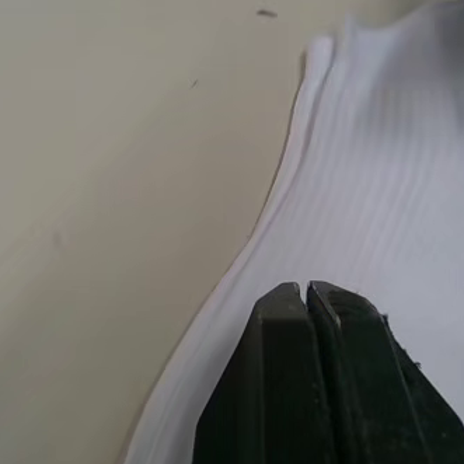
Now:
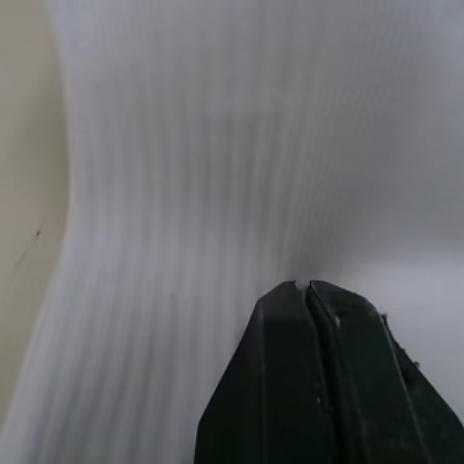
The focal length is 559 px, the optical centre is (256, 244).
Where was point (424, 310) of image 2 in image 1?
[415, 192]
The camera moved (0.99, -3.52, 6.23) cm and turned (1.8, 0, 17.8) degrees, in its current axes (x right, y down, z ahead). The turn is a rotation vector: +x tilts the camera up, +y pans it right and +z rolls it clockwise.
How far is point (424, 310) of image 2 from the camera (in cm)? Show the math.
In image 1: (415, 192)
Lens distortion: small
Corrected for the turn = (415, 192) rotated by (-1.8, 0, -17.8) degrees = (394, 163)
Parallax in y = 163 - 310 = -147 px
Pixels from centre = 163 - 244 = -81 px
Depth = (focal length * move down - pixels from centre * move ahead) / parallax = (559 * (-3.52) - (-81) * 6.23) / (-147) = (-1967.68 - (-504.63)) / (-147) = -1463.05 / (-147) = 10.0 cm
